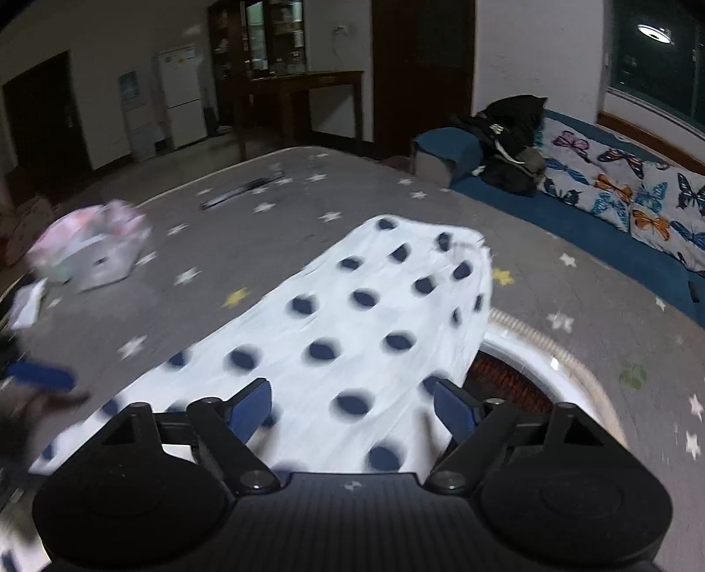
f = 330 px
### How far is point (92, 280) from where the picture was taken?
around 28.4 centimeters

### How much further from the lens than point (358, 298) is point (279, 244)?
around 8.7 centimeters

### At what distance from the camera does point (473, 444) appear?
around 6.9 centimeters

